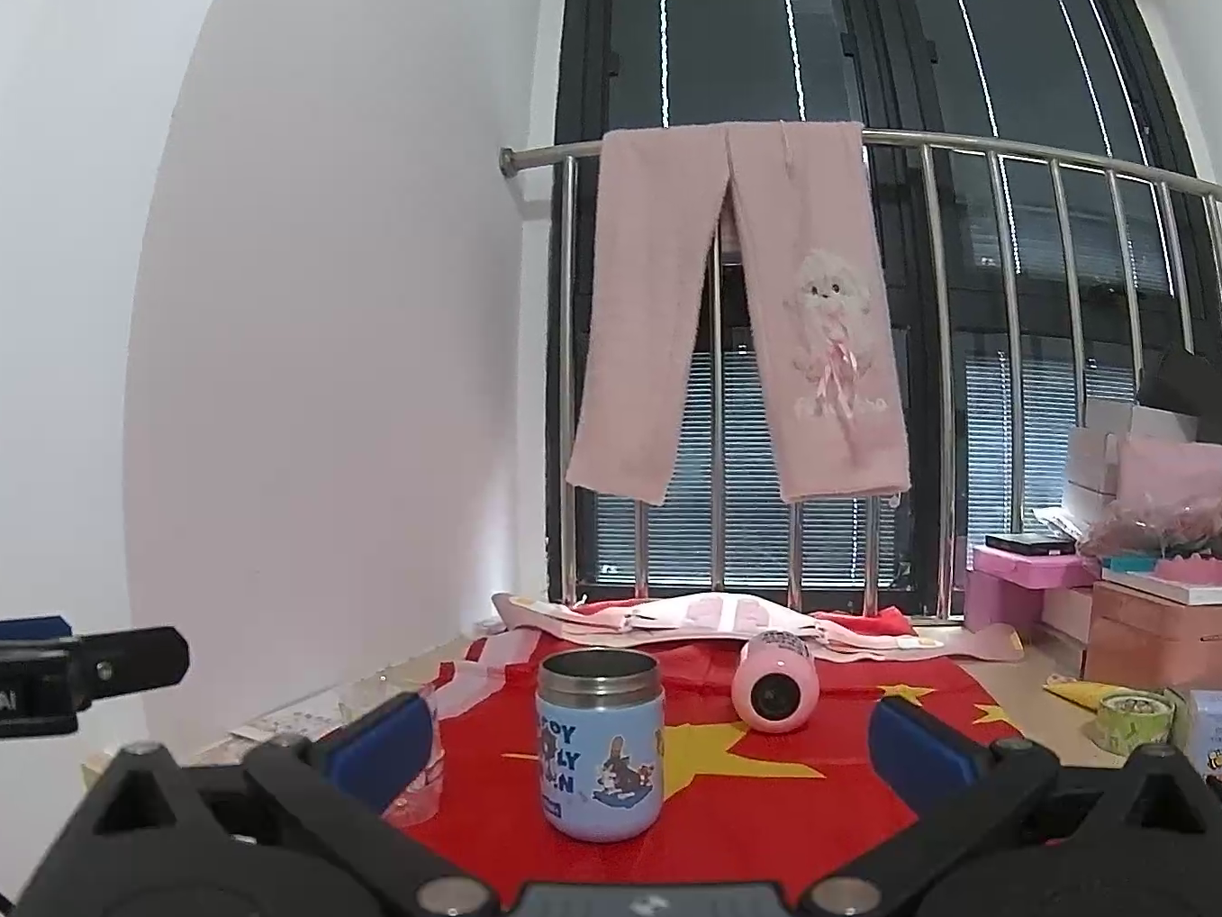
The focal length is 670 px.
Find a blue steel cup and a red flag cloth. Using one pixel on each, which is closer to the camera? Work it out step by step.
Blue steel cup: at (601, 745), depth ≈ 38.6 cm
Red flag cloth: at (795, 802), depth ≈ 45.1 cm
Depths: 38.6 < 45.1
Answer: blue steel cup
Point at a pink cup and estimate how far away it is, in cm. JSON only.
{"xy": [774, 680], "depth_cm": 58.9}
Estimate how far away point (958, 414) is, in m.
1.110
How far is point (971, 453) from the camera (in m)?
1.116
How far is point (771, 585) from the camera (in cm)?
117.0
